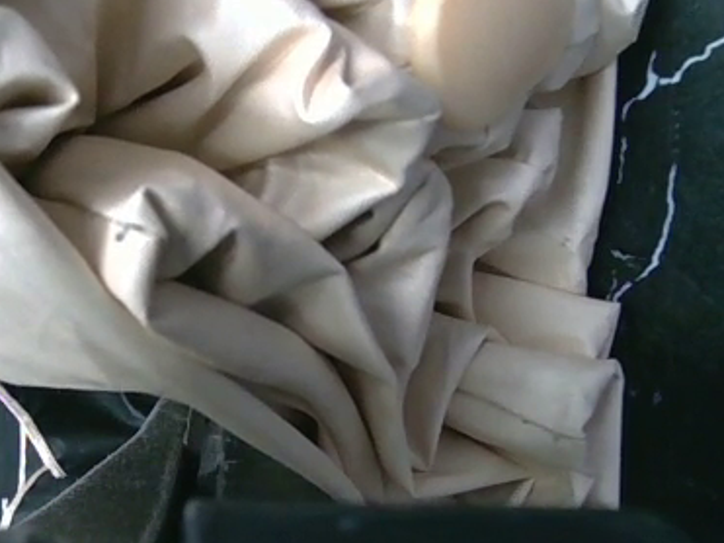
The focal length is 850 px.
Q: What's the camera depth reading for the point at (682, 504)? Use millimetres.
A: 104
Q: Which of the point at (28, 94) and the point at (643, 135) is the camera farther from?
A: point at (643, 135)
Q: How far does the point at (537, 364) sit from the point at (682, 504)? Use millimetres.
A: 23
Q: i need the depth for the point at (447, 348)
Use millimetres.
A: 103
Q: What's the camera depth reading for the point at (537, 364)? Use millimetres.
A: 105
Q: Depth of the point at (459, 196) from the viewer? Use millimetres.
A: 98
